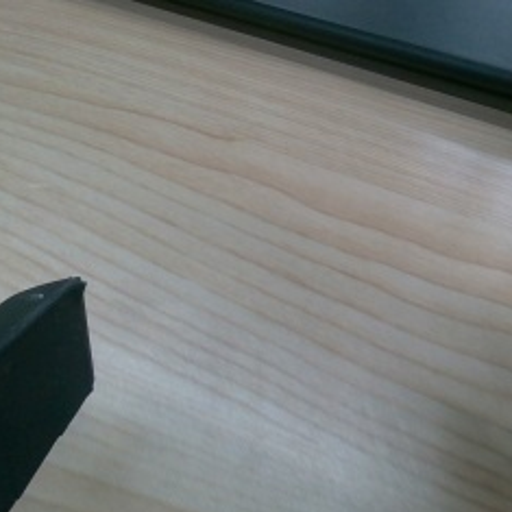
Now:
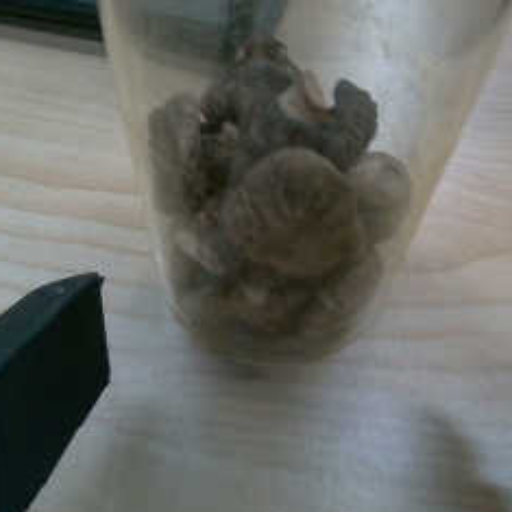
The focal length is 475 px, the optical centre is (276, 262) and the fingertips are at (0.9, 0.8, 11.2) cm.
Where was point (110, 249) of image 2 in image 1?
out of view
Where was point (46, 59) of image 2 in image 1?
[389, 104]
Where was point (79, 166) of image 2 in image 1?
[469, 237]
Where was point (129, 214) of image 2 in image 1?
out of view
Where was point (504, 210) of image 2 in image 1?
out of view
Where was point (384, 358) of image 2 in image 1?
out of view
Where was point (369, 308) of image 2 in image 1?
out of view
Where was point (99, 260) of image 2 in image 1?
out of view
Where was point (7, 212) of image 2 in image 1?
[415, 282]
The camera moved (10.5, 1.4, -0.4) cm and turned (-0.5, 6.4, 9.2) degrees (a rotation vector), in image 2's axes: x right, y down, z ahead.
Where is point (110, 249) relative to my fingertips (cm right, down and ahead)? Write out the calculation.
In image 1: out of view, so can't triangulate
Depth by eye ≈ 13.5 cm
Right of the camera = (x - centre x) * depth / focal length = (110 - 276) * 13.5 / 475 = -4.7 cm
Down from the camera = (y - centre y) * depth / focal length = (249 - 262) * 13.5 / 475 = -0.4 cm
From the fingertips = (right, down, depth) - fingertips = (-4.7, -0.4, 13.5) - (0.9, 0.8, 11.2) = (-5.6, -1.2, 2.3) cm
Between the fingers? no
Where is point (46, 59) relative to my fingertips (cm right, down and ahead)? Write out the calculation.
In image 1: (389, 104)
Lens distortion: small
Corrected for the turn = (389, 104) rotated by (0.5, -6.4, -9.2) degrees = (308, 91)
Parallax in x = 308 - 46 = 262 px
Pixels from centre = 308 - 276 = 32 px
Depth = (focal length * move right - pixels from centre * move ahead) / parallax = (475 * 10.5 - 32 * (-0.4)) / 262 = (4987.5 - (-12.8)) / 262 = 5000.3 / 262 = 19.1 cm
Right of the camera = (x - centre x) * depth / focal length = (46 - 276) * 19.1 / 475 = -9.2 cm
Down from the camera = (y - centre y) * depth / focal length = (59 - 262) * 19.1 / 475 = -8.2 cm
From the fingertips = (right, down, depth) - fingertips = (-9.2, -8.2, 19.1) - (0.9, 0.8, 11.2) = (-10.1, -9.0, 7.9) cm
Between the fingers? no
